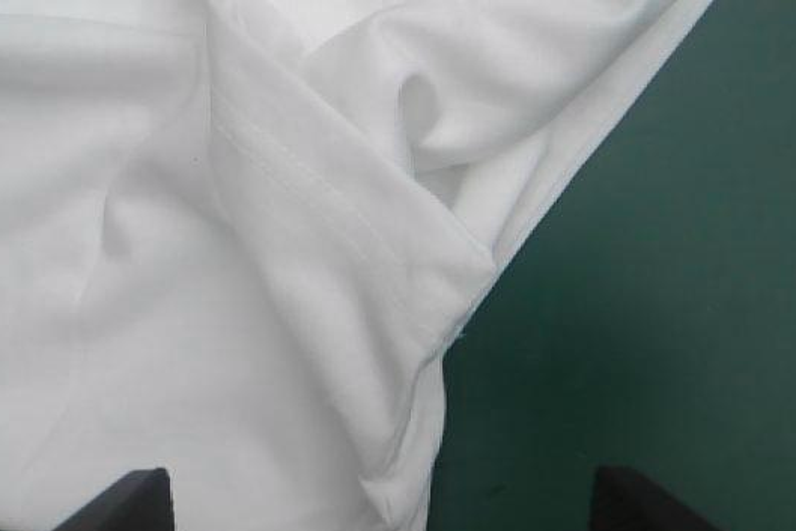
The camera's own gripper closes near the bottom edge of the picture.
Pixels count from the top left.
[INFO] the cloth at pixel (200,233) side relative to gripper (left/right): left
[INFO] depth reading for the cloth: 23.1 cm
